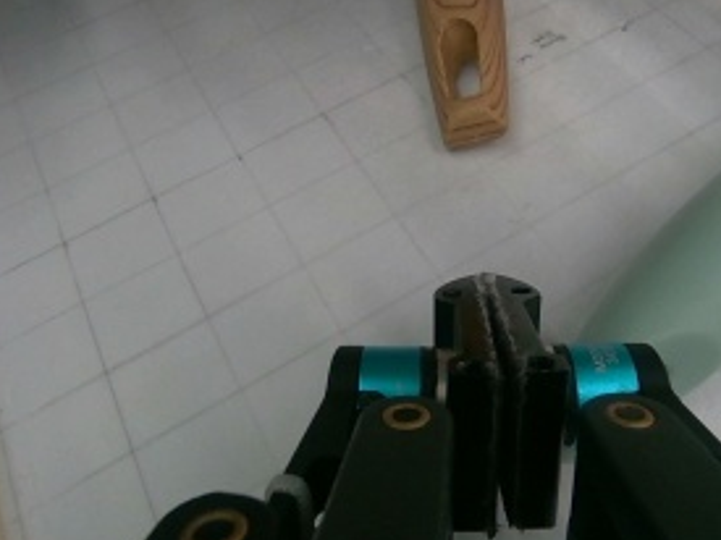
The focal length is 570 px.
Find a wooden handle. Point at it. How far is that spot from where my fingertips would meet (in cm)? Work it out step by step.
Where the fingertips would meet: pixel (467, 346), depth ≈ 11.2 cm
Wooden handle: pixel (462, 27), depth ≈ 13.5 cm
Ahead = object depth - fingertip depth = 13.5 - 11.2 = 2.3 cm
Right of the fingertips ≈ 0.1 cm
Down from the fingertips ≈ -7.4 cm
Total distance = √(ahead² + right² + down²) = √(2.3² + 0.1² + (-7.4)²) = 7.7 cm
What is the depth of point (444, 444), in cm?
6.4
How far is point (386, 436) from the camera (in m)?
0.065
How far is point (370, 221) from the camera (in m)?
0.131
